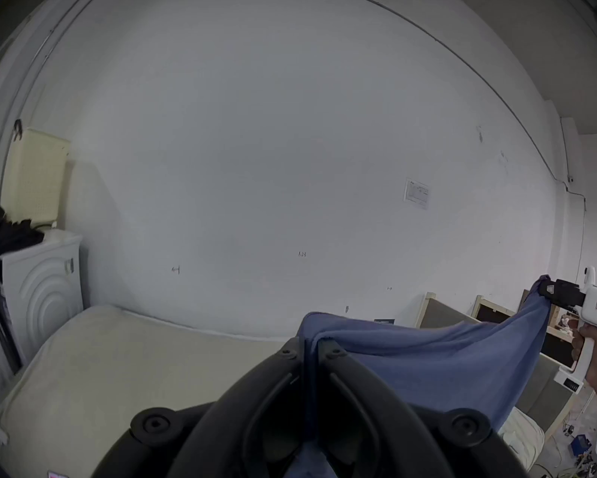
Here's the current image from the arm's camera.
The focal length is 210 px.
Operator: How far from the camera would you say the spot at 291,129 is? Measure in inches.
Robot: 40.8 in
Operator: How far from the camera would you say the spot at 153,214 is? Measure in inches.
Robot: 37.5 in
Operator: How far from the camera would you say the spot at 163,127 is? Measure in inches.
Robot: 35.7 in
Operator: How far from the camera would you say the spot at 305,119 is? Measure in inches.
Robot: 41.1 in
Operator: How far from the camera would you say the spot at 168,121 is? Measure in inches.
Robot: 35.7 in
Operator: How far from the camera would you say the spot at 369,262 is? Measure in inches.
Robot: 47.5 in
